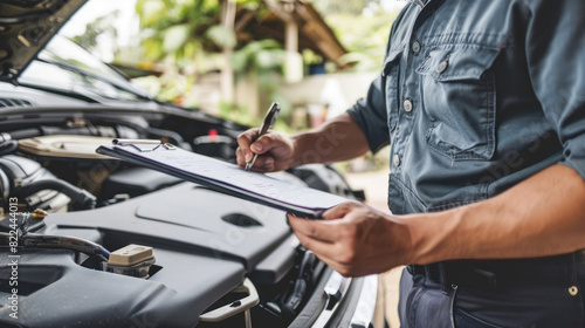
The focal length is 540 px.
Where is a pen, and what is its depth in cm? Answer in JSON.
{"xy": [265, 129], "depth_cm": 84.3}
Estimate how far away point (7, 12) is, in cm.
101.6
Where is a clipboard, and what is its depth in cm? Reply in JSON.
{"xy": [222, 177], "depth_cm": 64.6}
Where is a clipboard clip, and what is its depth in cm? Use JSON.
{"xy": [144, 144], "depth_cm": 70.5}
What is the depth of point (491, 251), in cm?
55.8
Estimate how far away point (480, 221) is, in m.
0.554
